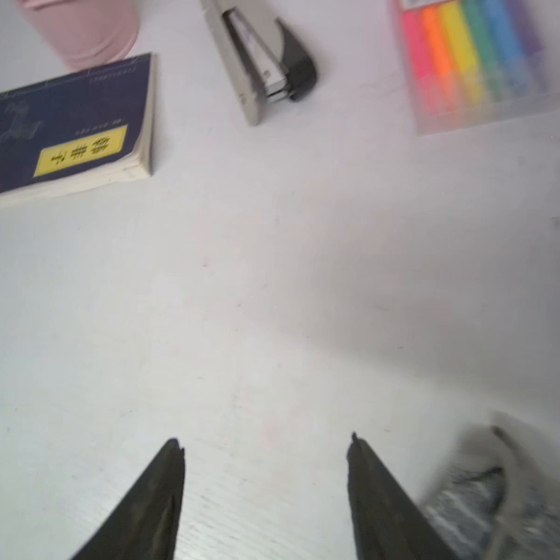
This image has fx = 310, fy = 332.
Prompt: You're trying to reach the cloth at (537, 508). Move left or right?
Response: right

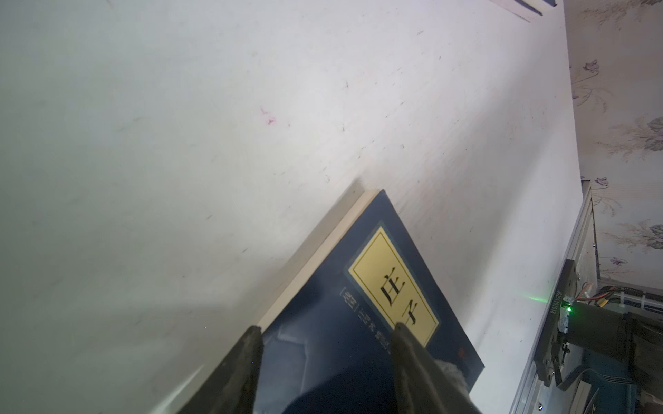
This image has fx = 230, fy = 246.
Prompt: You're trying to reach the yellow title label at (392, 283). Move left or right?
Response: right

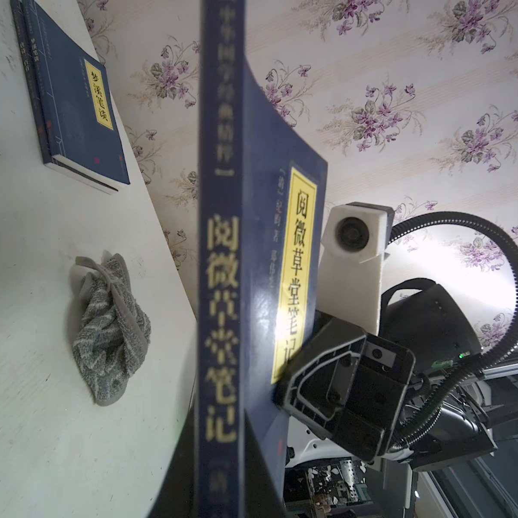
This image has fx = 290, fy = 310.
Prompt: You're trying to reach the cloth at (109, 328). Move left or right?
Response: left

